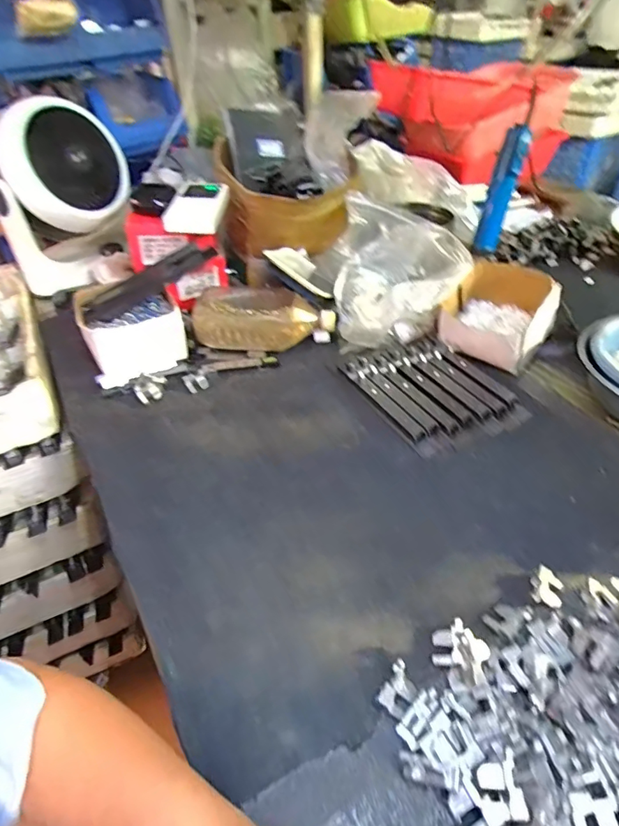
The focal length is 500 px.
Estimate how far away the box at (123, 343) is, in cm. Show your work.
Edge pixels: (81, 337), (187, 337)
True size: about 15.1 cm
Size in pixels = 187 - 81 = 106 px
Distance from the camera = focal length * true size / size in pixels = 500 * 15.1 / 106 = 71.2 cm
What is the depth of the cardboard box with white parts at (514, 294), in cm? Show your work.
Edge pixels: (450, 293), (548, 335)
True size: about 15.3 cm
Size in pixels = sqrt((548 - 450)^2 + (335 - 293)^2) = 107 px
Distance from the camera = focal length * true size / size in pixels = 500 * 15.3 / 107 = 71.5 cm
